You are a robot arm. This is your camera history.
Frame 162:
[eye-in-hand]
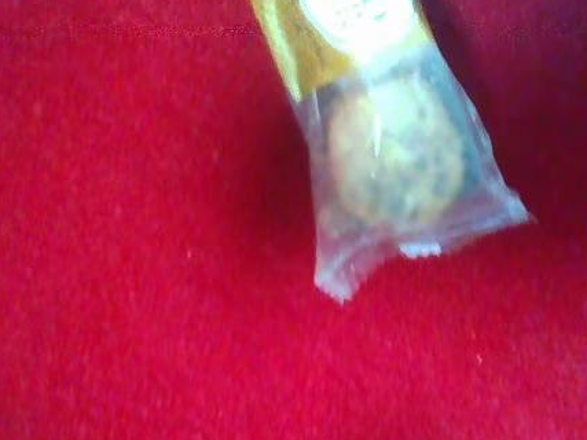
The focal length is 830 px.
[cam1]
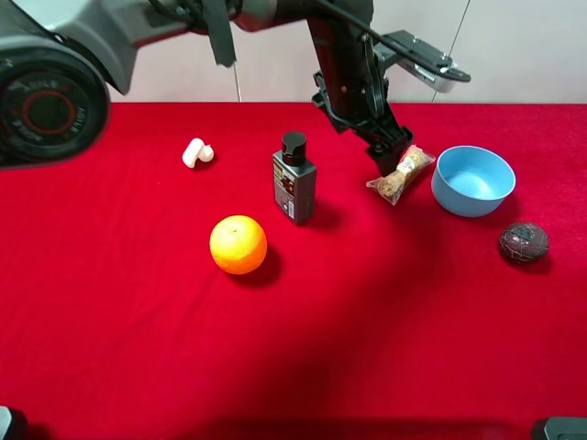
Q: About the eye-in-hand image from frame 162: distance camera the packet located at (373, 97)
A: ~184 millimetres
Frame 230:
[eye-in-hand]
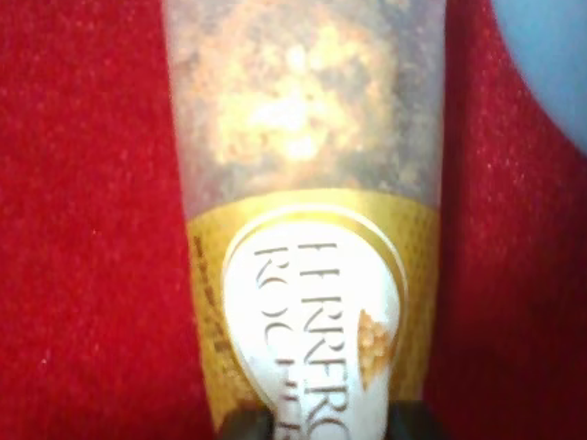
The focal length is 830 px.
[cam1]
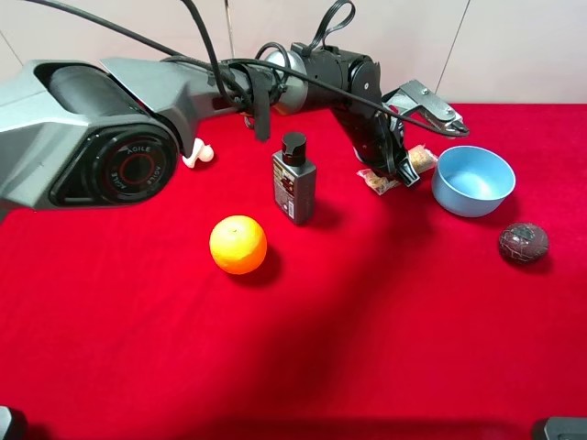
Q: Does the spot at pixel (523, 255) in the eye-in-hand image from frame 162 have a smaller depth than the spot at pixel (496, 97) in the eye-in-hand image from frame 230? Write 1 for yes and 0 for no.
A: 0
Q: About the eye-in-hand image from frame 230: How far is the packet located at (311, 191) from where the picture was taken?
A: ~109 millimetres
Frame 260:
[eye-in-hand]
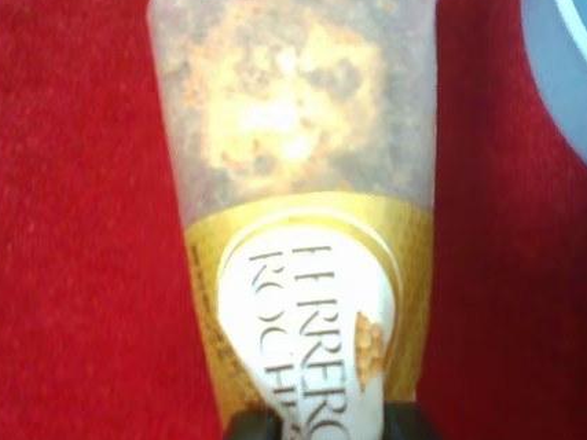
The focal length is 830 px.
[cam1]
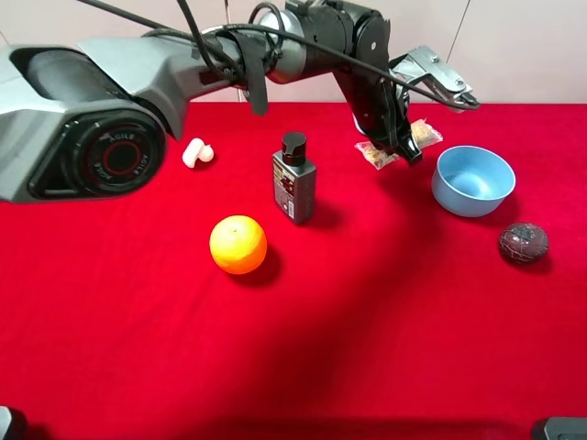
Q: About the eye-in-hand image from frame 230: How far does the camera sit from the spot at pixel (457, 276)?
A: ~143 millimetres
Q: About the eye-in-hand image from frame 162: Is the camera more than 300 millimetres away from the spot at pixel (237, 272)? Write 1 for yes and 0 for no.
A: 0
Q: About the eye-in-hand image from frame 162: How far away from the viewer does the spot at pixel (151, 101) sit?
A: ~212 millimetres
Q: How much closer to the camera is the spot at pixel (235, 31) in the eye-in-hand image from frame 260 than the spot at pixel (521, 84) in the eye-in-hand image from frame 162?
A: 93 millimetres
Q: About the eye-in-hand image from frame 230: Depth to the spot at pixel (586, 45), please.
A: ~118 millimetres
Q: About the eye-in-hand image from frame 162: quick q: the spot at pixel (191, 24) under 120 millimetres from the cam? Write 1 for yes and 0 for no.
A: 0
